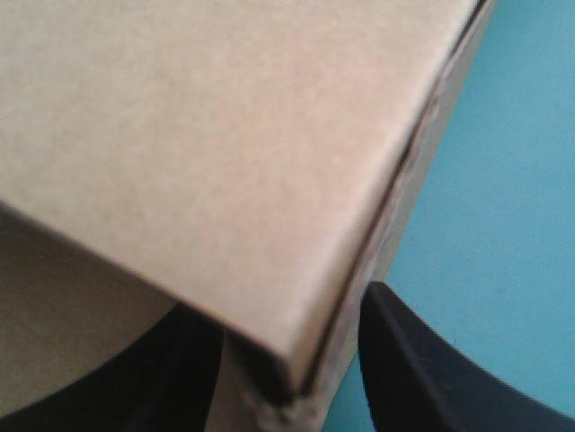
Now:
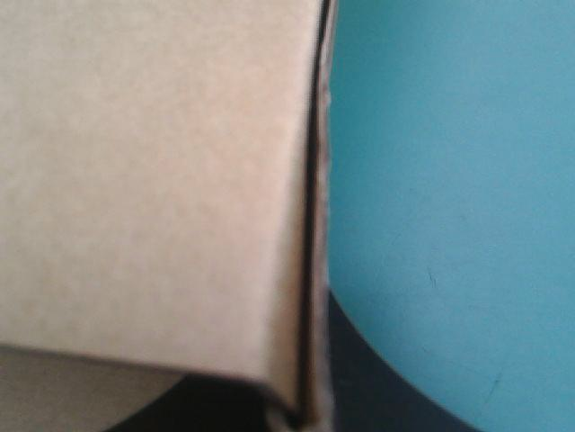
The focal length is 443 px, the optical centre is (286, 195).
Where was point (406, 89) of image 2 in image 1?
[475, 163]
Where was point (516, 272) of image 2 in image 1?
[543, 373]
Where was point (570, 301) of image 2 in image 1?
out of view
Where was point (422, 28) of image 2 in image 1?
[503, 111]
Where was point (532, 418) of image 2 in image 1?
out of view
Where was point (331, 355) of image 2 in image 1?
on the gripper
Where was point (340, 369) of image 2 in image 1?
on the gripper
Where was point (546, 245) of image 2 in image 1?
out of view
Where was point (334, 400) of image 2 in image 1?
on the gripper
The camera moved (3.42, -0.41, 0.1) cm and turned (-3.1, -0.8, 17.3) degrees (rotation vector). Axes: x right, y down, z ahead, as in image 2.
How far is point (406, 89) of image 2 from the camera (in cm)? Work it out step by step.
In image 1: (475, 163)
Lens distortion: small
Corrected for the turn = (475, 163) rotated by (3.1, 0.8, -17.3) degrees = (462, 82)
Parallax in x = 462 - 406 = 56 px
Pixels from centre = 462 - 286 = 176 px
Depth = (focal length * move right - pixels from centre * move ahead) / parallax = (443 * 3.42 - 176 * 0.1) / 56 = (1515.06 - 17.6) / 56 = 1497.46 / 56 = 26.7 cm
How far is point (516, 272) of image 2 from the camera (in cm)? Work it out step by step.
In image 1: (543, 373)
Lens distortion: small
Corrected for the turn = (543, 373) rotated by (3.1, 0.8, -17.3) degrees = (585, 263)
Parallax in x = 585 - 516 = 69 px
Pixels from centre = 585 - 286 = 299 px
Depth = (focal length * move right - pixels from centre * move ahead) / parallax = (443 * 3.42 - 299 * 0.1) / 69 = (1515.06 - 29.9) / 69 = 1485.16 / 69 = 21.5 cm
